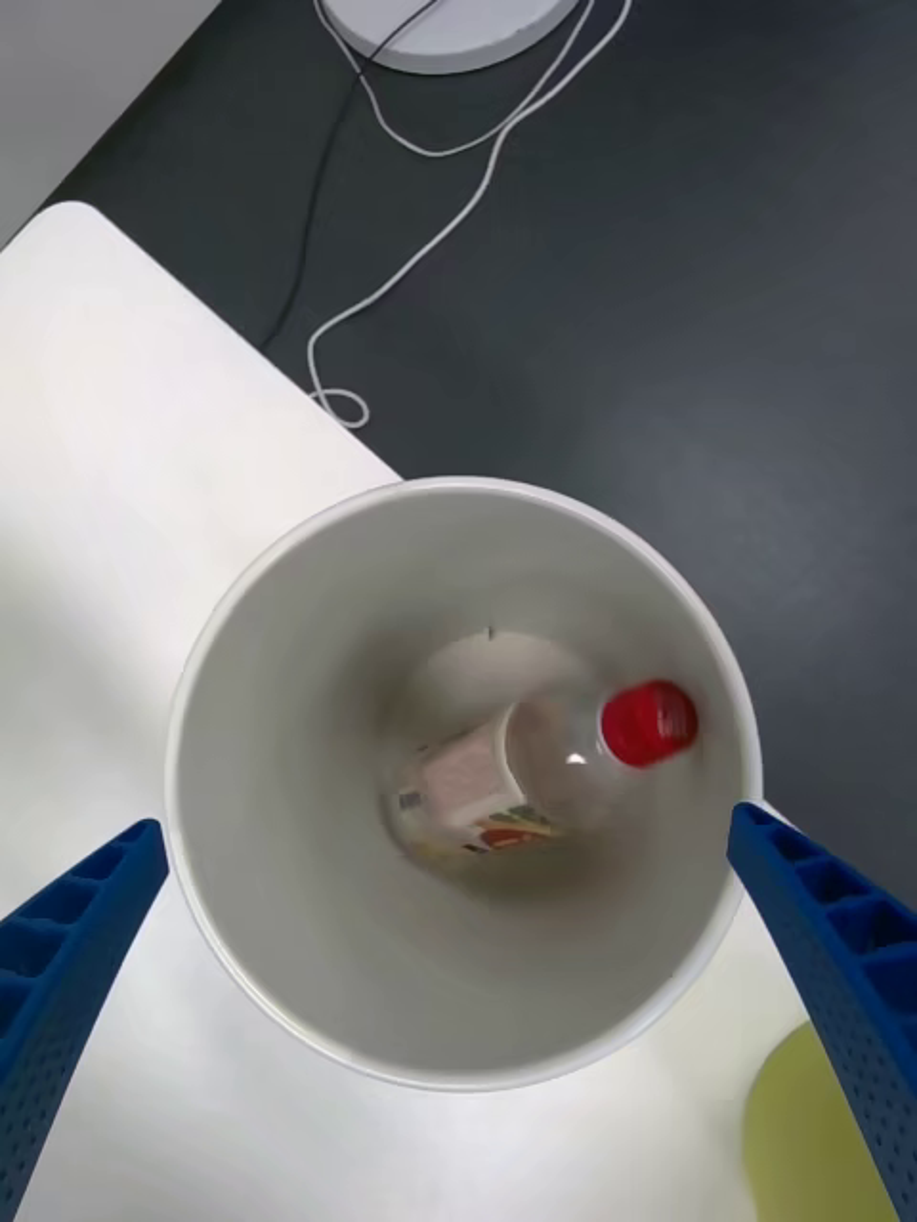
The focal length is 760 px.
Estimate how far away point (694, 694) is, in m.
0.280
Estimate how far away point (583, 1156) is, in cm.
43.9
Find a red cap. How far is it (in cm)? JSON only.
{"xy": [660, 718], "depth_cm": 27.5}
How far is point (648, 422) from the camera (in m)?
1.264
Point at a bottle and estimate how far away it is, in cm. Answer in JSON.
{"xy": [535, 770], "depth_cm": 33.6}
